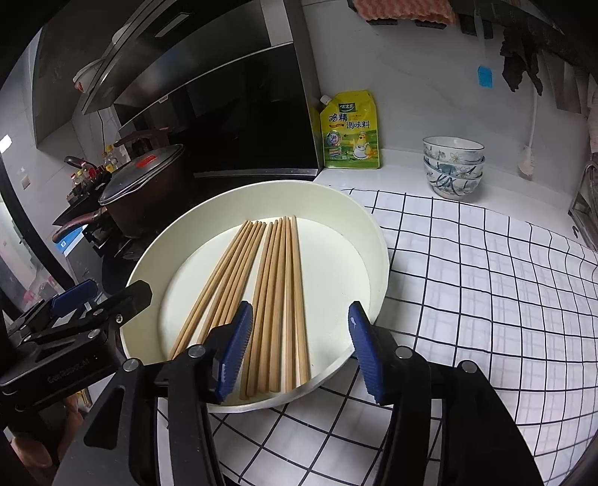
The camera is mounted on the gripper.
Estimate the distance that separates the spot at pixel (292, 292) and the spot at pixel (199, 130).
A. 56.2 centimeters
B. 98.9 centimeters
A
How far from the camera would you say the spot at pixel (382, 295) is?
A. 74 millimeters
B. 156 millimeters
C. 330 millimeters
B
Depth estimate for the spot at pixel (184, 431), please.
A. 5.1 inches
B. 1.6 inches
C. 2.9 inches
B
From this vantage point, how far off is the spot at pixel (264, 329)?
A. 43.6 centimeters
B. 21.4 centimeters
B
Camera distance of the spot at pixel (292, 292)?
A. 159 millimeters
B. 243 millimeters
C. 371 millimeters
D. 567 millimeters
B
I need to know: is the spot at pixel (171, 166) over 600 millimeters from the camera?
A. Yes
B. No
B
